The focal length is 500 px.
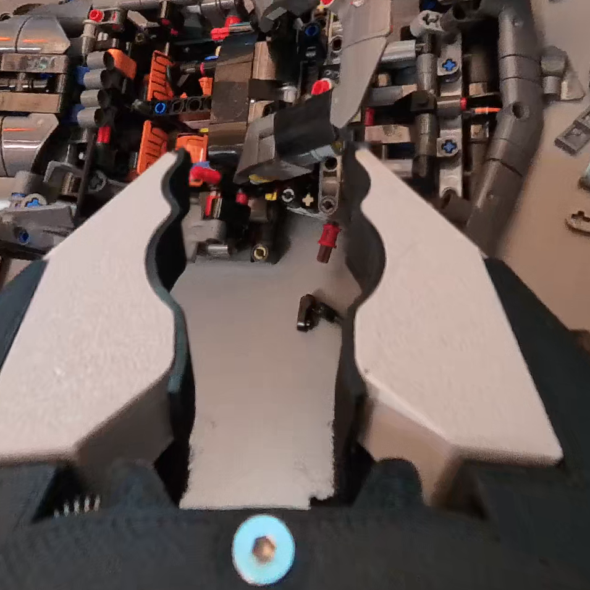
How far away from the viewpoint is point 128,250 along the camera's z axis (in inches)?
3.65

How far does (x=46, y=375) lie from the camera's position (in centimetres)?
7.2

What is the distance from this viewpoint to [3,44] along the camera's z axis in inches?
6.87

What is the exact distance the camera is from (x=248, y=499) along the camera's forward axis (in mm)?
210

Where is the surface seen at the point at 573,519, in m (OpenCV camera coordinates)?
(0.030, 0.024, 0.063)

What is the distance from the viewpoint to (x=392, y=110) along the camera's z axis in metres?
0.188

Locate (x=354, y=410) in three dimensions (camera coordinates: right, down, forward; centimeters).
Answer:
(0.8, 1.5, 7.6)

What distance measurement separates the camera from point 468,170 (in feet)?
0.598

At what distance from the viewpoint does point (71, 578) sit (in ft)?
0.170

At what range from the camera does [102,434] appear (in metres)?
0.067

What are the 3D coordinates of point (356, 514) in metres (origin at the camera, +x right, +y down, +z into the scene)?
(0.006, 0.022, 0.058)

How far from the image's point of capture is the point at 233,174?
179mm
